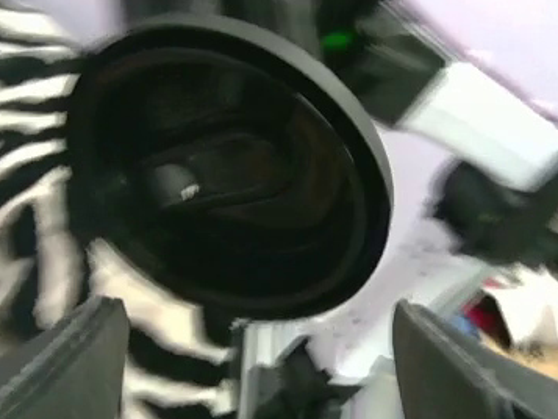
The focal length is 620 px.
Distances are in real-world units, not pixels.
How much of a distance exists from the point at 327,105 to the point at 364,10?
194 millimetres

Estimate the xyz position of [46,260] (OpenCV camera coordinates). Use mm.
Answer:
(-230, 50, 602)

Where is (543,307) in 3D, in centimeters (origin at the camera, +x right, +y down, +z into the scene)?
(64.0, 23.7, 148.1)

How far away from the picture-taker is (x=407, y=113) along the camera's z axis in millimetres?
378

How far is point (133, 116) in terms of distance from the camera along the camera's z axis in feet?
0.551

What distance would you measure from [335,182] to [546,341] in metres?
1.438

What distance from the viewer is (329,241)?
0.168m

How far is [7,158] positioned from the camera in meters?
0.604

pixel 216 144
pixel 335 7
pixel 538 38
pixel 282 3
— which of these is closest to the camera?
pixel 216 144

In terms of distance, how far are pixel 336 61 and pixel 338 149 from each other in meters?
0.189

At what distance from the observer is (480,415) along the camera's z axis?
0.086m

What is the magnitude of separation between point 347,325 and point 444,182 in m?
0.175

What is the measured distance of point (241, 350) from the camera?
0.785 meters

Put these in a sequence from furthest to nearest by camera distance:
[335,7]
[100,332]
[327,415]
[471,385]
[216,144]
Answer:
[327,415]
[335,7]
[216,144]
[100,332]
[471,385]

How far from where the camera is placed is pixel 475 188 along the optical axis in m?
0.535

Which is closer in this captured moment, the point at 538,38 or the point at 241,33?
the point at 241,33

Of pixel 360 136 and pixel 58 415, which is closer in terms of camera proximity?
pixel 58 415

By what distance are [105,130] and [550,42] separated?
0.789 metres

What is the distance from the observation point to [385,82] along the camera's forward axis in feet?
1.123

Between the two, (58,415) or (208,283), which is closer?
(58,415)

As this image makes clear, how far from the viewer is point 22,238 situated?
597 mm

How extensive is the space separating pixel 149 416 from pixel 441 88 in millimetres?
442

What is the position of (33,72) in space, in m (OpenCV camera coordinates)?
(-0.271, -0.151, 0.679)
